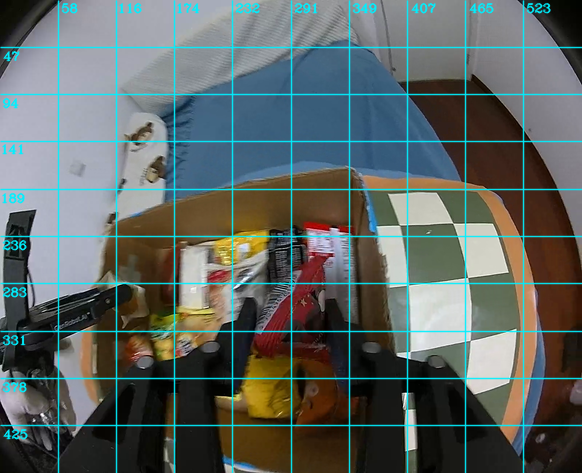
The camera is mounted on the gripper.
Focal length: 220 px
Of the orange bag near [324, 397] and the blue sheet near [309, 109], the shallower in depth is the orange bag.
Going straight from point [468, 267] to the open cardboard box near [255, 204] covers 24.2 cm.
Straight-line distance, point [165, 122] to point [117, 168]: 41.2 cm.
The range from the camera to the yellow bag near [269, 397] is 17.0 cm.
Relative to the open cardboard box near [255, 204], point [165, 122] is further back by 88.3 cm.
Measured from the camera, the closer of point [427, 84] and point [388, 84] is point [388, 84].
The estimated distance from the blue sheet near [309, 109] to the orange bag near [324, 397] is 88.1 cm.
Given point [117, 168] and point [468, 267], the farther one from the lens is point [117, 168].
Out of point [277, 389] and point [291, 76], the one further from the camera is point [291, 76].
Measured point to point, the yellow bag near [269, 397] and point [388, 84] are 100.6 cm apart.
